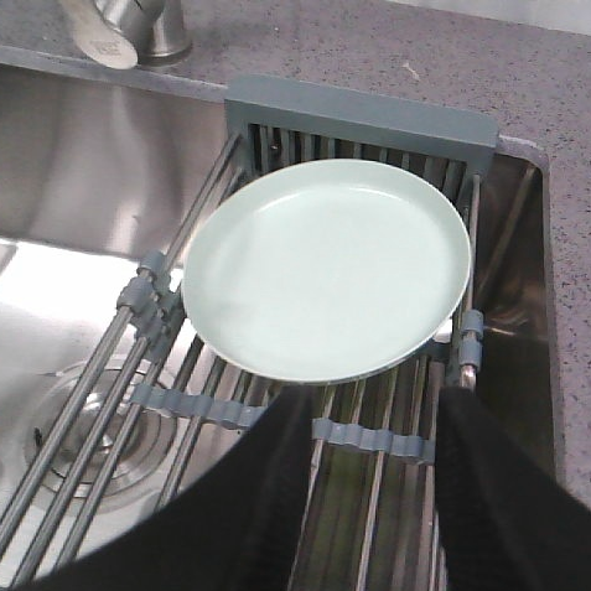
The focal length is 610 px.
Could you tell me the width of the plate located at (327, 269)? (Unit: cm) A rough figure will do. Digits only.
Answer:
18
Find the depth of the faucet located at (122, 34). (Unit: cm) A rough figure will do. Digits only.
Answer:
39
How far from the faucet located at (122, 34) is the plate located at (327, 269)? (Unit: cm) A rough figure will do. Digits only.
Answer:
20
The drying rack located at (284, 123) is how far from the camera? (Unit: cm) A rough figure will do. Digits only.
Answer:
44
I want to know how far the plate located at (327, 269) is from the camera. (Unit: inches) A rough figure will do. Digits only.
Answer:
16
